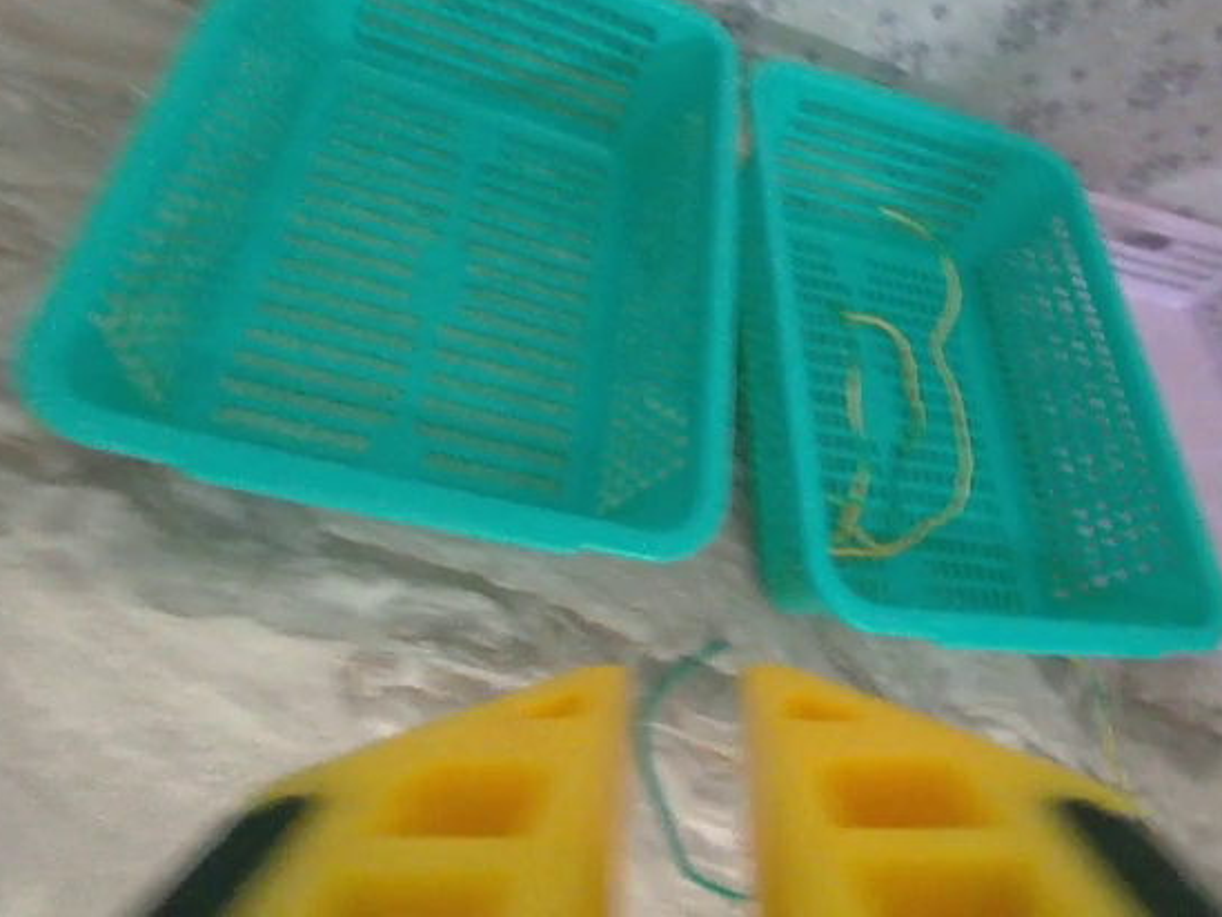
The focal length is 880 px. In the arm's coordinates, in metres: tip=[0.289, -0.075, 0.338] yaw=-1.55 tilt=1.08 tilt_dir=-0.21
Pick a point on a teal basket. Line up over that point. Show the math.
Teal basket: at (401, 265)
Spot straight below the gripper: (359, 884)
Gap right in the picture ≈ -0.037 m, after correcting for the viewing angle (in raw pixels, the point is right of the landing spot)
Gap up in the picture ≈ 0.296 m
Picture right, in the arm's axes = (cos(yaw), sin(yaw)) = (cos(-1.55), sin(-1.55)) = (0.021, -1.000)
Picture up, in the arm's axes = (-sin(yaw), cos(yaw)) = (1.000, 0.021)
Move = gap right × picture right + gap up × picture up = -0.037 × (0.021, -1.000) + 0.296 × (1.000, 0.021) = (0.295, 0.043) m
New position = tip + move = (0.289, -0.075) + (0.295, 0.043) = (0.584, -0.032) m
Distance to move = √(0.295² + 0.043²) = 0.298 m
Lined up to begin with (within 0.02 m)? 0.298 ≥ 0.02, so no
